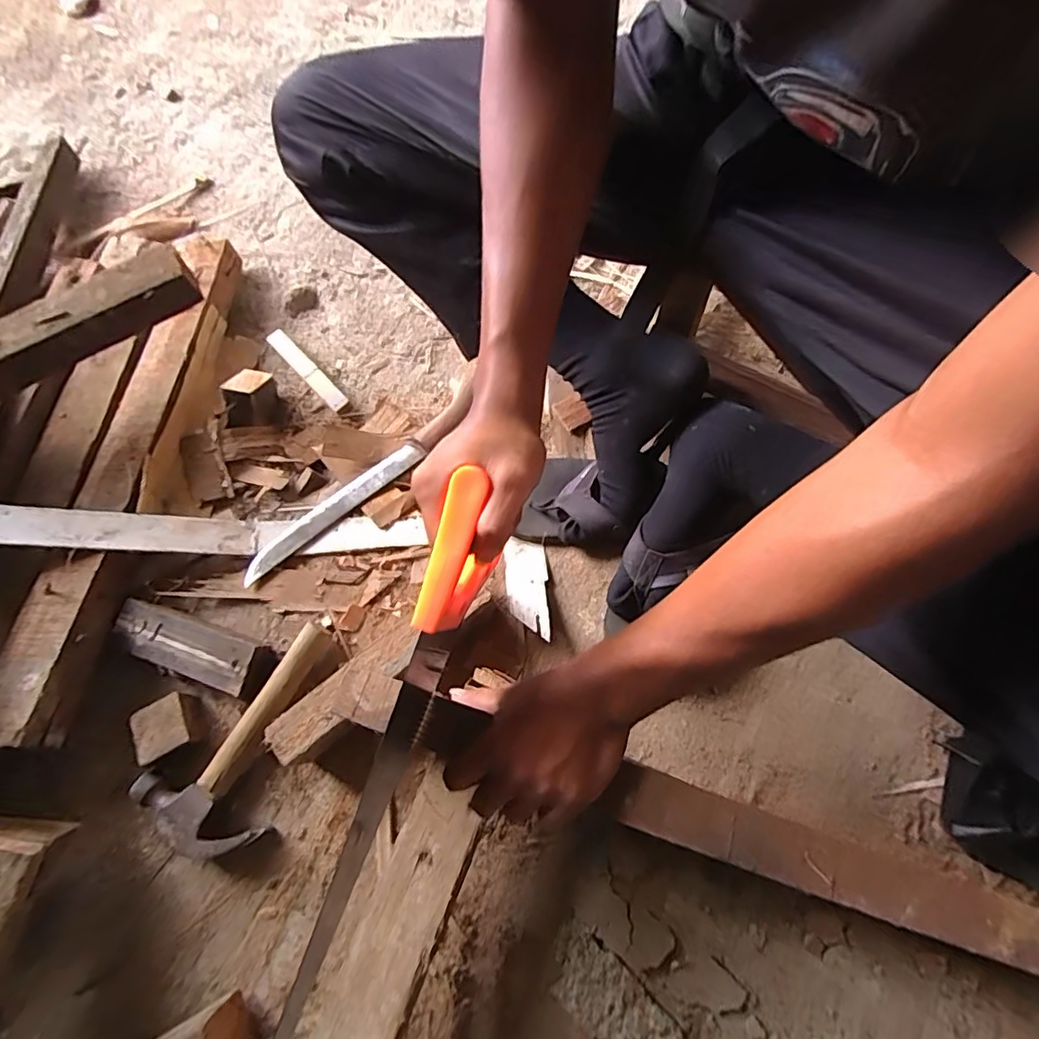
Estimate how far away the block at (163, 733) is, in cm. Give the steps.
Edge pixels: (132, 742), (185, 714)
Real size ≈ 5.9 cm
Apparent size = sqrt((185 - 132)^2 + (742 - 714)^2) = 60 px
Focal length ≈ 540 px
Depth = focal length * real size / apparent size = 540 * 5.9 / 60 = 53.1 cm
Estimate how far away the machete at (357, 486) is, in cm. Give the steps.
Edge pixels: (245, 585), (471, 394)
Real size ≈ 34.7 cm
Apparent size = sqrt((471 - 245)^2 + (585 - 394)^2) = 296 px
Depth = focal length * real size / apparent size = 540 * 34.7 / 296 = 63.3 cm
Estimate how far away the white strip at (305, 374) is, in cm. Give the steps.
Edge pixels: (271, 332), (345, 410)
Real size ≈ 14.3 cm
Apparent size = sqrt((345 - 271)^2 + (410 - 332)^2) = 108 px
Depth = focal length * real size / apparent size = 540 * 14.3 / 108 = 71.5 cm
